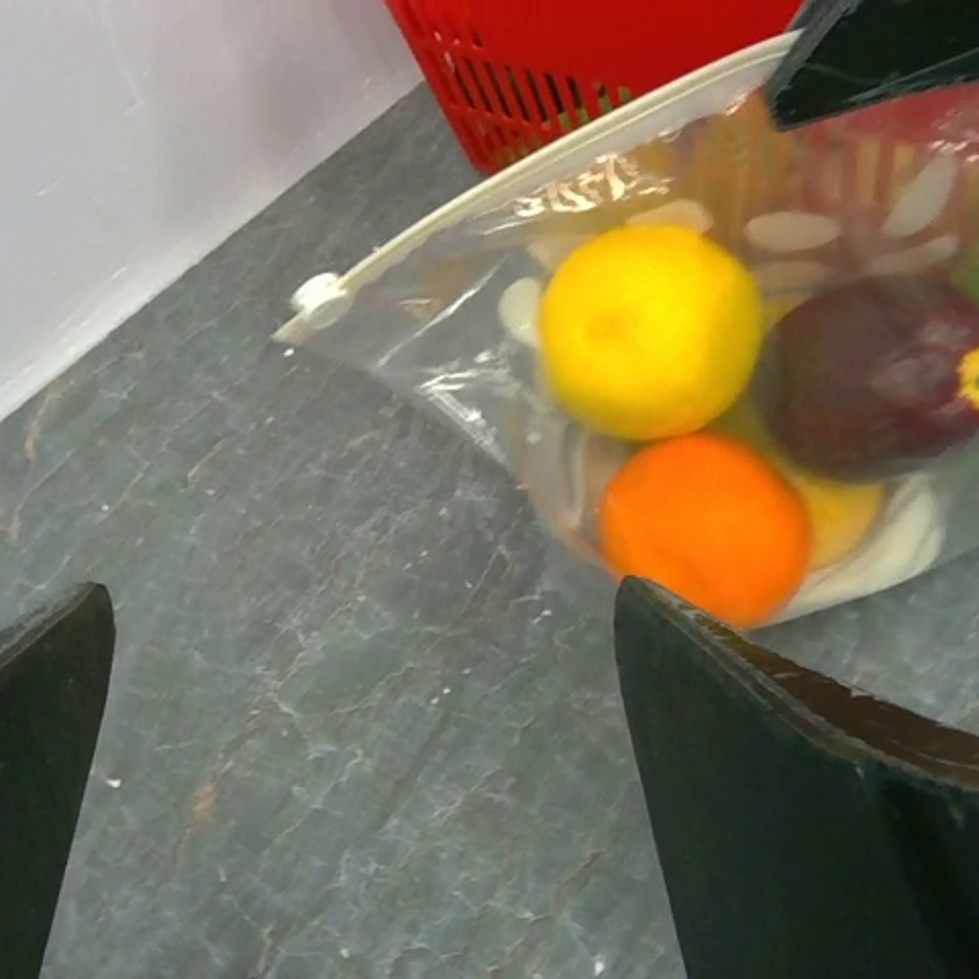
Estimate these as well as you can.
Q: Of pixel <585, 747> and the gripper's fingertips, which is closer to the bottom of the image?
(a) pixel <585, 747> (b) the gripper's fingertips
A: a
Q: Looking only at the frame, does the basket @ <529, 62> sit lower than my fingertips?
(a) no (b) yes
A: a
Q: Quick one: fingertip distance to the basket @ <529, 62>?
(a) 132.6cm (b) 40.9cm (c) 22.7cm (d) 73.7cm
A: b
